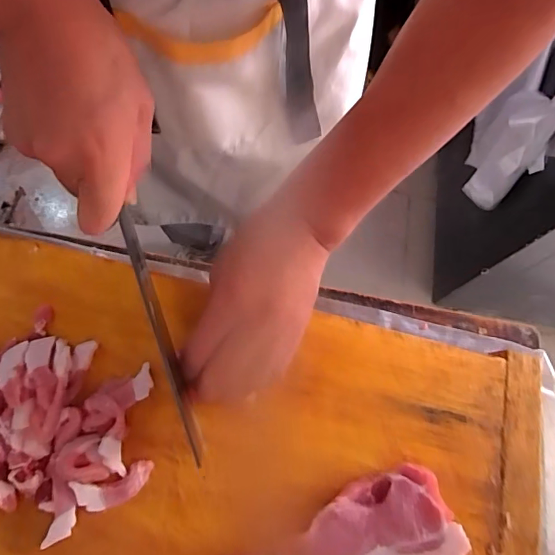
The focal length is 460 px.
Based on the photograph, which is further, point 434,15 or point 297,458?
point 297,458

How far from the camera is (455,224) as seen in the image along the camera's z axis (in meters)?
1.180

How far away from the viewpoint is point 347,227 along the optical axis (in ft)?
1.136

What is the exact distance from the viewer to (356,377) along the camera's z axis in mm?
389

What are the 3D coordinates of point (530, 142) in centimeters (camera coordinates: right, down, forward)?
(43.0, -23.2, 76.9)

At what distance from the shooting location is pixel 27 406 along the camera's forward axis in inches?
13.50

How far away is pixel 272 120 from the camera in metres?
0.478

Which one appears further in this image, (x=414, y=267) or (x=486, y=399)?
(x=414, y=267)

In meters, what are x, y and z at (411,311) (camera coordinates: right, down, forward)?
(0.127, 0.029, 0.449)

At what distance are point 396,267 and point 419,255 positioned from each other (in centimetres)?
7.6

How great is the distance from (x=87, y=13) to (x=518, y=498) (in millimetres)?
445

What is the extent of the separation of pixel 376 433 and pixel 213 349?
0.498ft

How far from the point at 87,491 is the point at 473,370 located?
31.2 cm

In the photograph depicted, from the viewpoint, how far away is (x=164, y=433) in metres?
0.368

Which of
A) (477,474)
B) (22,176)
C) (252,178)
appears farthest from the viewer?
(22,176)

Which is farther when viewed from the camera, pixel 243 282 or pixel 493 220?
pixel 493 220

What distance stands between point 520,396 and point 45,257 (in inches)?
16.35

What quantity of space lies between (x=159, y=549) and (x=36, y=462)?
0.108m

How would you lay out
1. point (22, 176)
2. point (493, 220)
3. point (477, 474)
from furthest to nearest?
point (22, 176) → point (493, 220) → point (477, 474)

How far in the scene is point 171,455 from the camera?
0.365m

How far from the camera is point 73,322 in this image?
1.257 ft

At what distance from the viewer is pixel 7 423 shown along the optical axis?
0.339m

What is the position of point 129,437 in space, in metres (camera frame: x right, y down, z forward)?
(-0.113, 0.118, 0.363)
